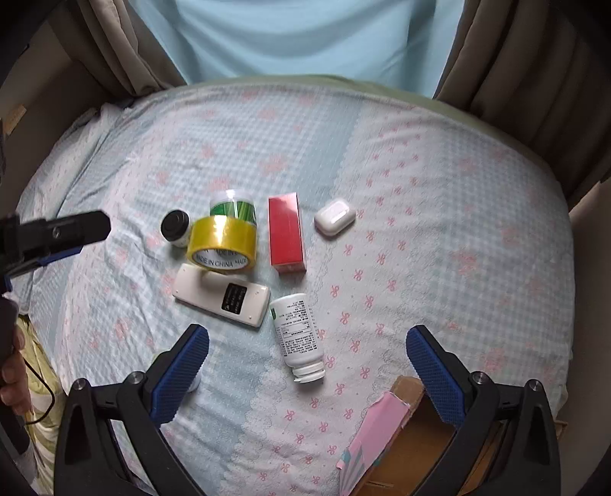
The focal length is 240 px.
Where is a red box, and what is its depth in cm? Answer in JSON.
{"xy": [287, 250], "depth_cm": 30.1}
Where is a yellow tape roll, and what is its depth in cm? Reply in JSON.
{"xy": [221, 243], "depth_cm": 26.7}
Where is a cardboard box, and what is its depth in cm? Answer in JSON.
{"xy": [419, 431], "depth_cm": 22.7}
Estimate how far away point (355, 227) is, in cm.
33.9
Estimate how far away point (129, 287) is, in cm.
35.3
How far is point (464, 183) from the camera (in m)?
0.34
